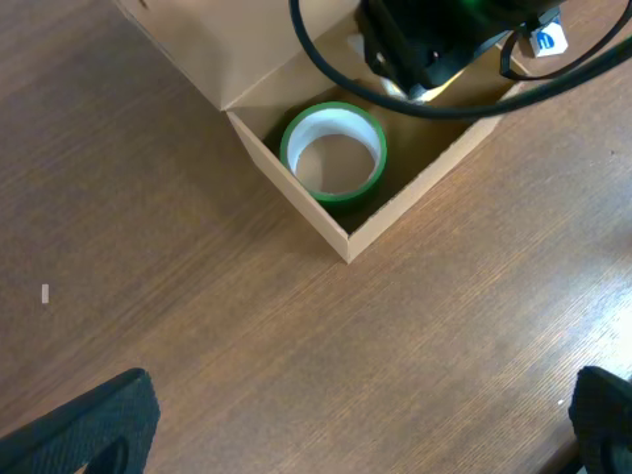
(1) Whether the box @ (227,40) is to the gripper's right. True or false?
Solution: False
(2) How far does the green tape roll sit from the gripper fingertips? Tell me briefly.
Solution: 32.8 cm away.
(3) Moving forward 14 cm along where it's aimed, does the hand stay short of the box @ (227,40)? True or false?
Solution: True
